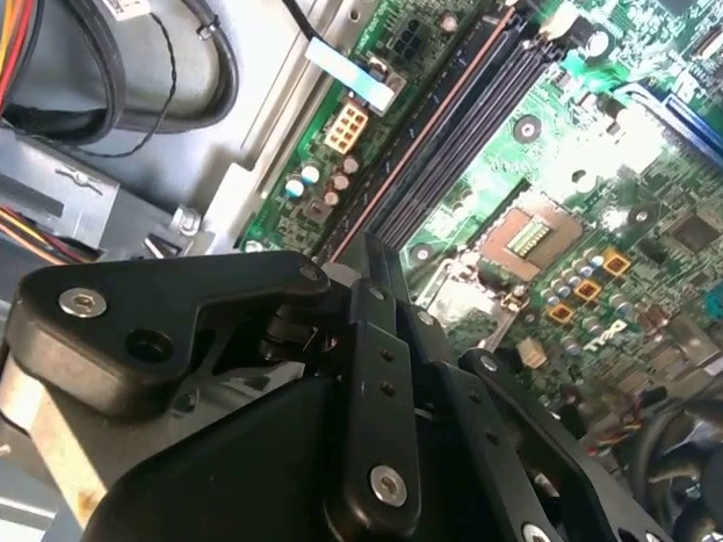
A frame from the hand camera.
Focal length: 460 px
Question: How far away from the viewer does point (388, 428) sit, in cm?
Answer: 7.2

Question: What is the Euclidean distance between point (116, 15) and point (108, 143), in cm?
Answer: 5.7

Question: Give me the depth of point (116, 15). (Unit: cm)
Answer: 18.5

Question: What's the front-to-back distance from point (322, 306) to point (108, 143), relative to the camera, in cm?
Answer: 10.4

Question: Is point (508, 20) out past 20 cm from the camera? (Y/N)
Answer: N

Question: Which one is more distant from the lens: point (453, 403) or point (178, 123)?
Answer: point (178, 123)

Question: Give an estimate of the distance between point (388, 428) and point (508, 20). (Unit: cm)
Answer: 14.2

